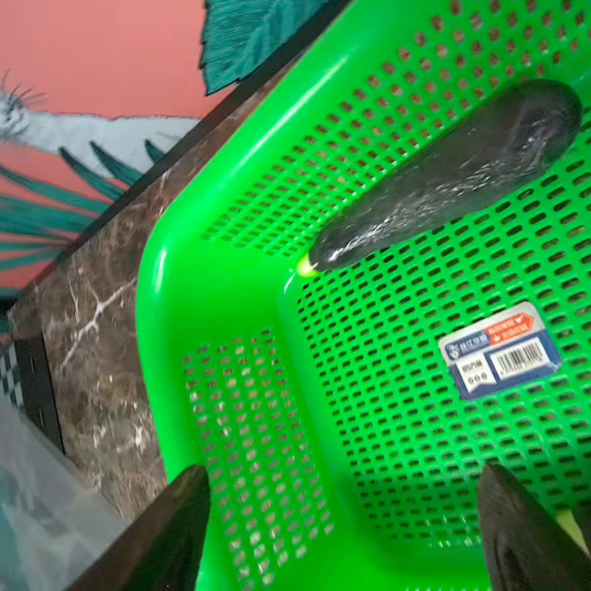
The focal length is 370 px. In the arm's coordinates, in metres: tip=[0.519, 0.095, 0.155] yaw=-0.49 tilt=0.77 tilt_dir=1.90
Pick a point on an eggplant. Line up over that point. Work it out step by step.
Eggplant: pixel (503, 147)
Where the gripper would land: (479, 378)
Gap right in the image ≈ 0.021 m
Gap up in the image ≈ 0.104 m
Image right, in the arm's axes = (cos(yaw), sin(yaw)) = (cos(-0.49), sin(-0.49)) = (0.882, -0.471)
Image up, in the arm's axes = (-sin(yaw), cos(yaw)) = (0.471, 0.882)
Move = gap right × image right + gap up × image up = 0.021 × (0.882, -0.471) + 0.104 × (0.471, 0.882) = (0.068, 0.082) m
Goal = tip + move = (0.519, 0.095) + (0.068, 0.082) = (0.587, 0.177) m
Length of the move = √(0.068² + 0.082²) = 0.107 m
Lined up already (within 0.02 m)? 0.107 ≥ 0.02, so no
